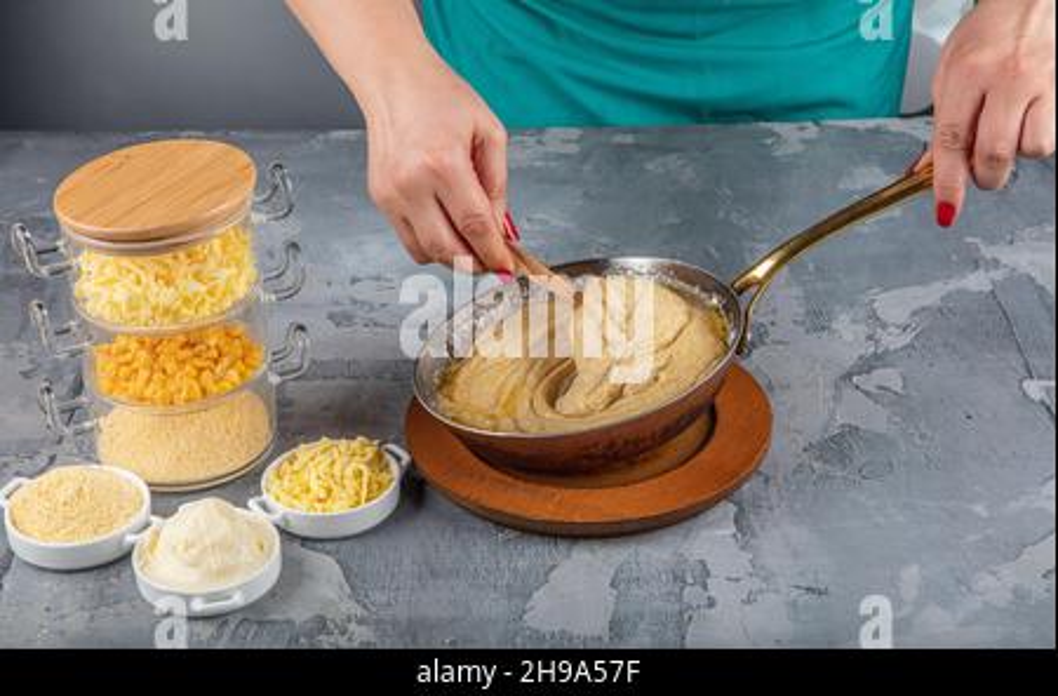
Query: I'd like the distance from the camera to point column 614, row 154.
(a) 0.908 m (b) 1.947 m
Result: (b)
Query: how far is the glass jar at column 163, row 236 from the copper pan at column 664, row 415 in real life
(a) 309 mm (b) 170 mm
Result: (a)
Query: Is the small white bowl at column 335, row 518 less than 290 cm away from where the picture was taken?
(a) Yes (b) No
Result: (a)
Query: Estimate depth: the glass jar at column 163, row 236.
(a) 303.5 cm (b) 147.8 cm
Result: (b)
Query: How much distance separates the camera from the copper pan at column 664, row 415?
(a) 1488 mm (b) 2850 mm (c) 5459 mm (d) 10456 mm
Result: (a)
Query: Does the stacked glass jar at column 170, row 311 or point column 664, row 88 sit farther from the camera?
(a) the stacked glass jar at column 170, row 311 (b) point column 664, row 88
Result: (b)
